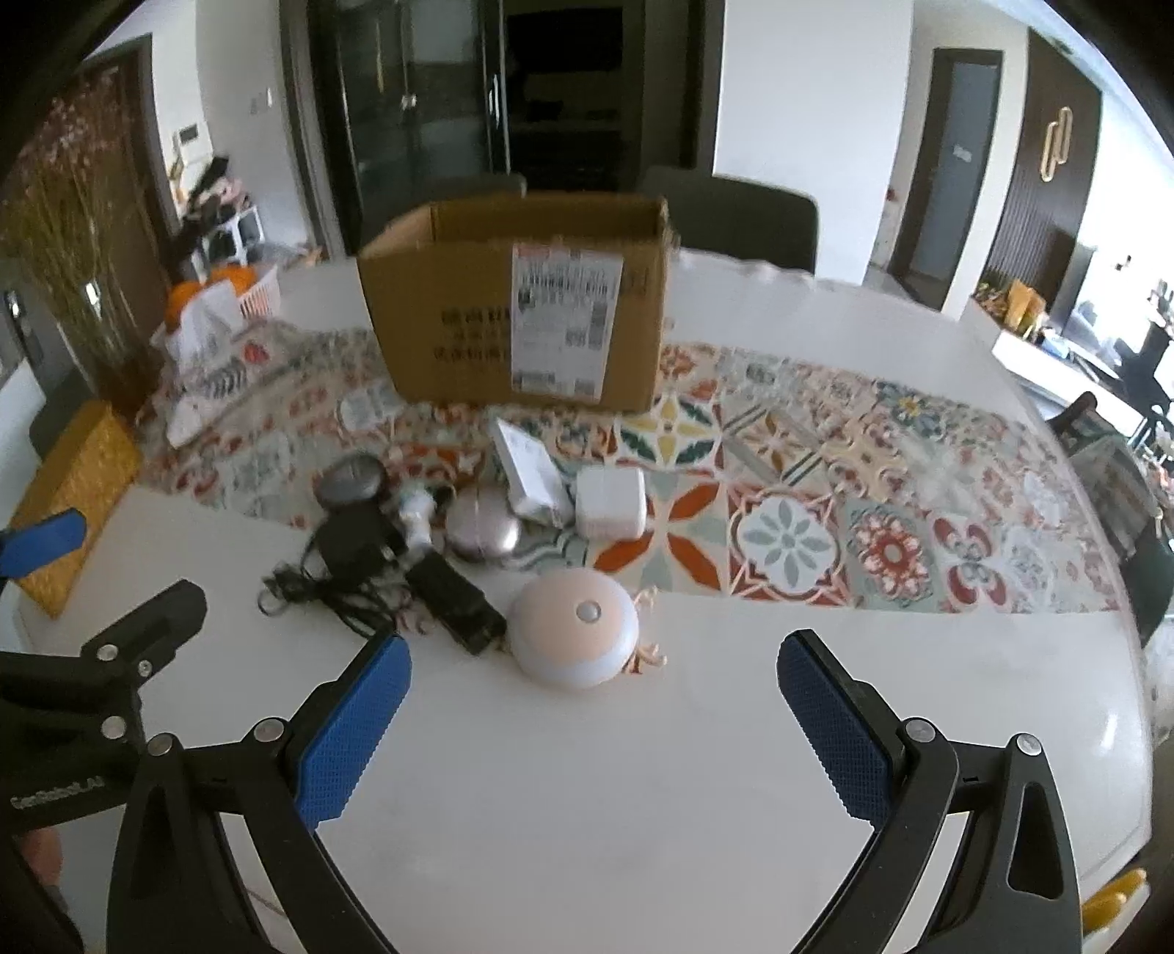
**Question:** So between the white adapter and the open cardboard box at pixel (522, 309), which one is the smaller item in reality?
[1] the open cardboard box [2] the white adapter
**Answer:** 2

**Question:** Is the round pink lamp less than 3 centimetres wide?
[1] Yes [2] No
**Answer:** 2

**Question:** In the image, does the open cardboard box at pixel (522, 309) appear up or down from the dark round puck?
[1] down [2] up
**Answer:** 2

